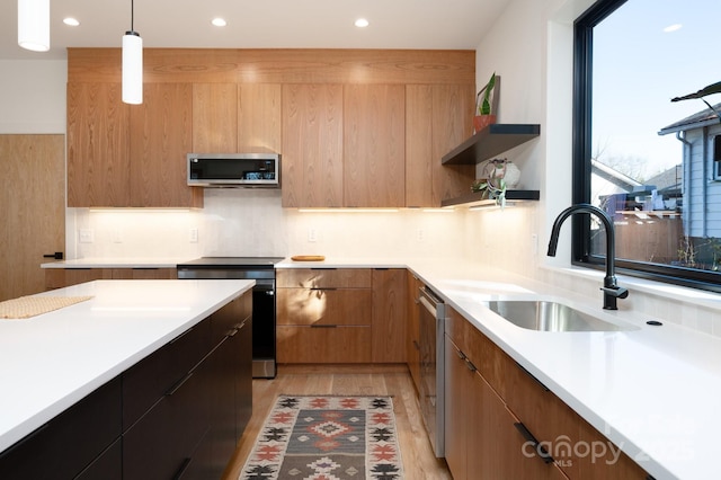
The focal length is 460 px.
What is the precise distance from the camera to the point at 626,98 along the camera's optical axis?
6.82ft

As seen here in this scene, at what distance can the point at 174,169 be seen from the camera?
152 inches

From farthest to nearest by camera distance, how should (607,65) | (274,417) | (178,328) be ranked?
(274,417) → (607,65) → (178,328)

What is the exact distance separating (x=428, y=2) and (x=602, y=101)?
1.43 metres

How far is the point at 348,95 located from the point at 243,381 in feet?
8.25

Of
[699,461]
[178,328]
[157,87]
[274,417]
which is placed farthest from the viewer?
[157,87]

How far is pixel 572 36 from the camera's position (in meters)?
2.46

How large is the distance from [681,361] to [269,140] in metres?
3.38

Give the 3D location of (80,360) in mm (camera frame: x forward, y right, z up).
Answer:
(1055, -636, -273)

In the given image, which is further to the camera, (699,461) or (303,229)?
(303,229)

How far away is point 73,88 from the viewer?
3857mm

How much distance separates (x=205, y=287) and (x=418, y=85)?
2602mm

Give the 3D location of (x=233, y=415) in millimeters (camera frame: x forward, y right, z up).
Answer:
(2199, -601, -830)

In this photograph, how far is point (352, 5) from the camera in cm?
315

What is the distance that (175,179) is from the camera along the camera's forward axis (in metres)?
3.86

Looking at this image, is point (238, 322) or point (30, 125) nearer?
point (238, 322)

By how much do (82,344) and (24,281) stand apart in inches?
148

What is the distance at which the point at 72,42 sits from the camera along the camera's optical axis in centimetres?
378

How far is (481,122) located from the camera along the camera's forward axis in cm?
318

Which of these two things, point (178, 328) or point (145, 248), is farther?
point (145, 248)

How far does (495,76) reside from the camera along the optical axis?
3.22 m

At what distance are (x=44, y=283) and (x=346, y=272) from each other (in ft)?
9.11

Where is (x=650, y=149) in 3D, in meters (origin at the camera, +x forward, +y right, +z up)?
(1.92, 1.20, 0.37)
